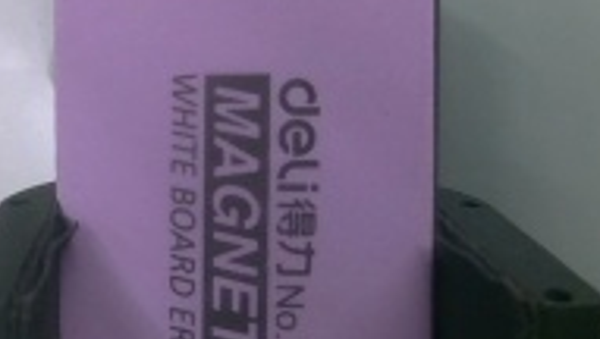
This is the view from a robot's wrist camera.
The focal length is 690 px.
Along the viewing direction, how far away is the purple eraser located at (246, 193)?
80 millimeters.
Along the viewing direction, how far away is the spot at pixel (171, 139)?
80 millimeters.
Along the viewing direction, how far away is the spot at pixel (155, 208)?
79 millimeters.
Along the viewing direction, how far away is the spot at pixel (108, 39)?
81 millimeters.
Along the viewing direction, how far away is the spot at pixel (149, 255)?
79 millimeters.
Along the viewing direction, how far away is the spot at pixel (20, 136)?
220 millimeters.
